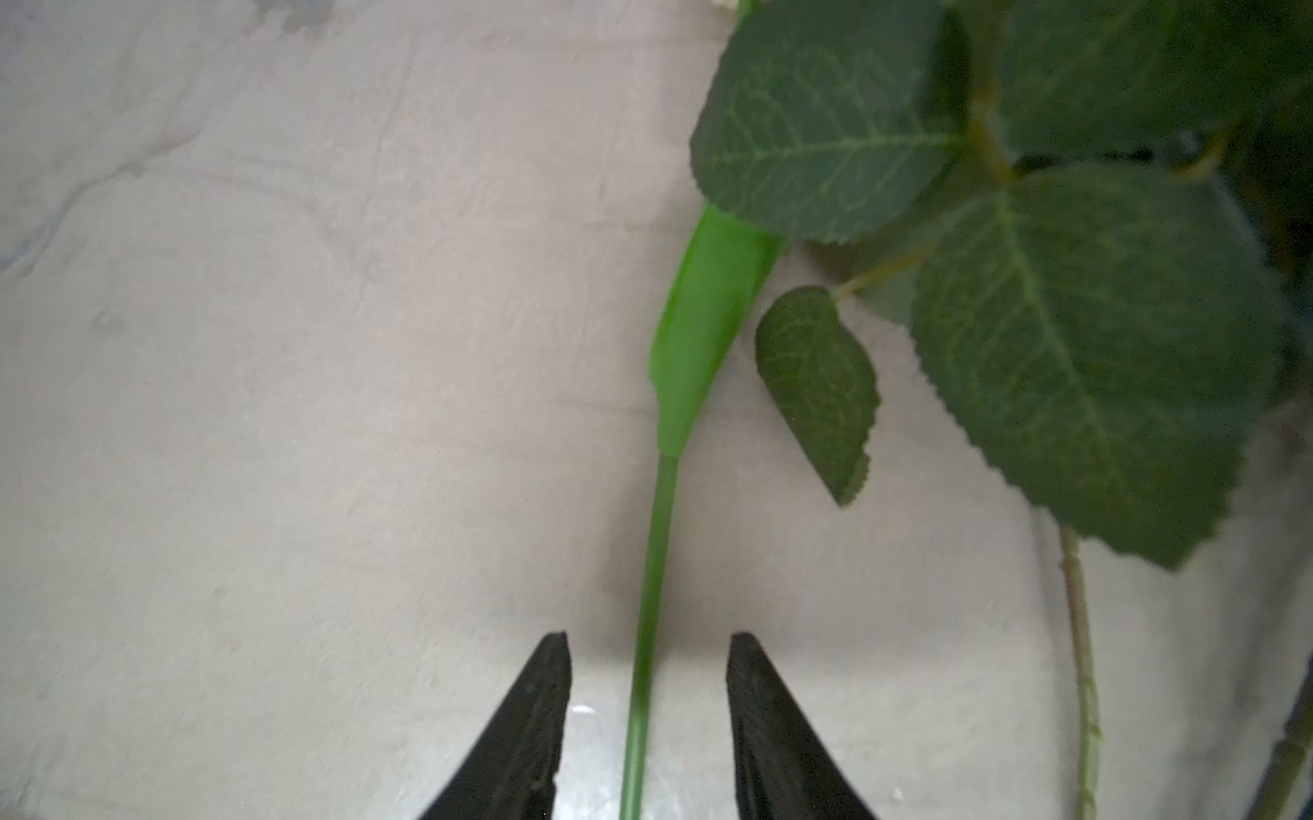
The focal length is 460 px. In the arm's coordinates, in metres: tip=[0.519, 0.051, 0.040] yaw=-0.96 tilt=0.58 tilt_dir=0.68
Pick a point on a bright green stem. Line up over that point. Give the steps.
Bright green stem: pixel (655, 554)
Where the gripper would land: (648, 634)
Error right in the image ≈ 0.002 m
Error up in the image ≈ 0.018 m
Image right, in the arm's axes = (cos(yaw), sin(yaw)) = (cos(-0.96), sin(-0.96)) = (0.574, -0.819)
Image up, in the arm's axes = (-sin(yaw), cos(yaw)) = (0.819, 0.574)
Move = error right · image right + error up · image up = 0.002 · (0.574, -0.819) + 0.018 · (0.819, 0.574) = (0.016, 0.009) m
New position = tip + move = (0.519, 0.051) + (0.016, 0.009) = (0.535, 0.060) m
Length of the move = √(0.016² + 0.009²) = 0.018 m
Lined up before the move (within 0.02 m)? 0.018 < 0.02, so yes
